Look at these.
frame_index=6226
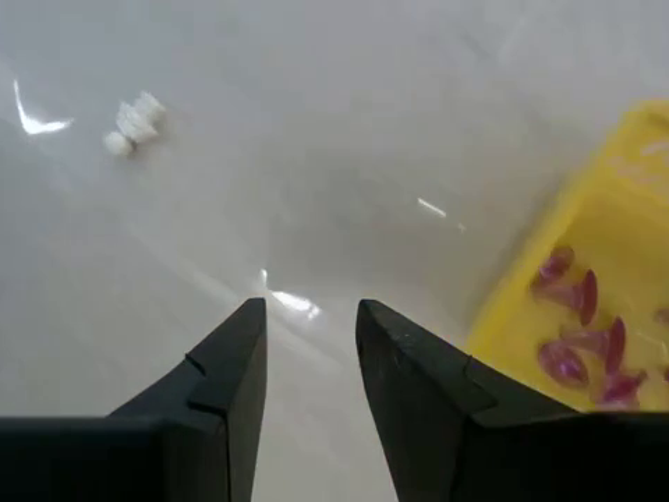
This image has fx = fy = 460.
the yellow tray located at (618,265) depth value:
19cm
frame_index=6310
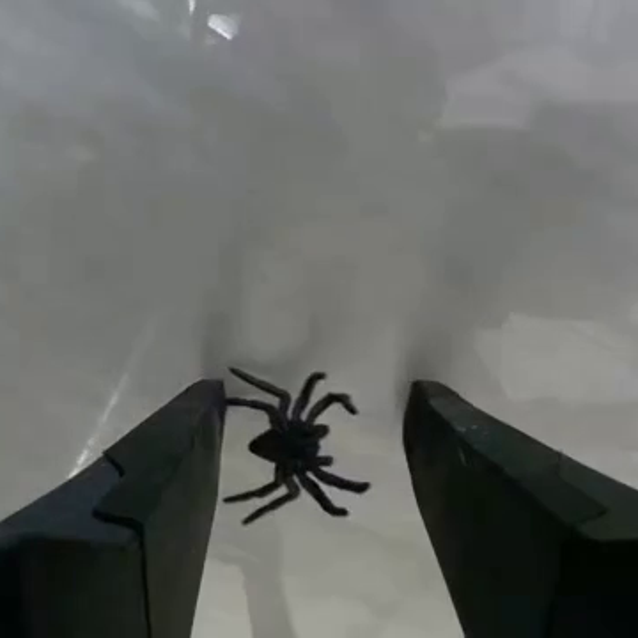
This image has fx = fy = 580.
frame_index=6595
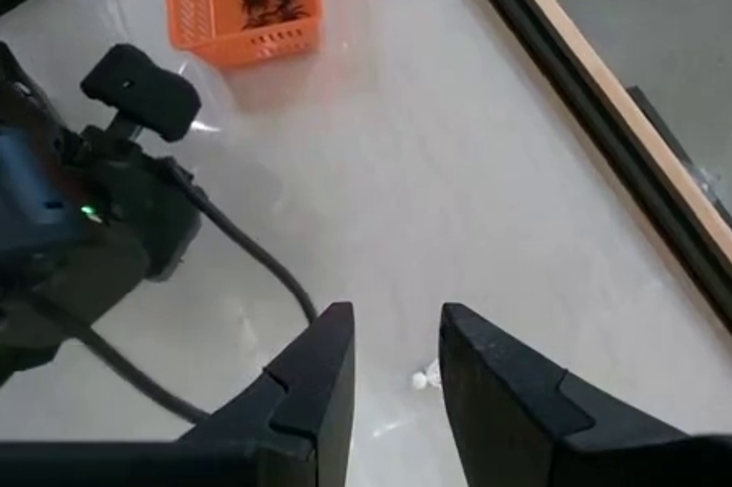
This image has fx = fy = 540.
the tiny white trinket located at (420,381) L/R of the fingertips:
right
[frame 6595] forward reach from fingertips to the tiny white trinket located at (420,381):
21cm
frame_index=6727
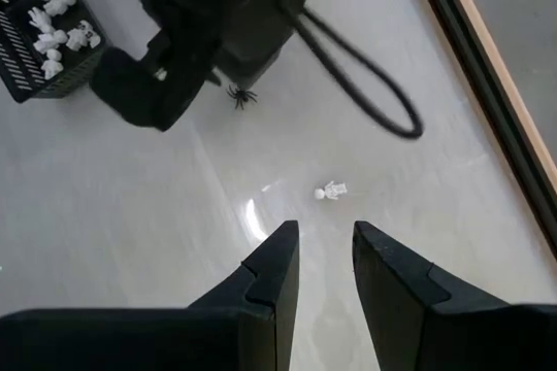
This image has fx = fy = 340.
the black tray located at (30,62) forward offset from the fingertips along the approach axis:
31cm
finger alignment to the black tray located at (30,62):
left by 32cm / up by 5cm
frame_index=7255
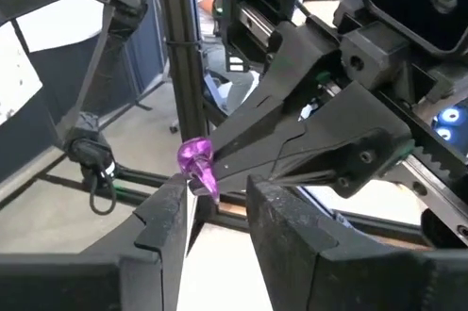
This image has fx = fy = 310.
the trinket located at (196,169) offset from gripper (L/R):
left by 1cm
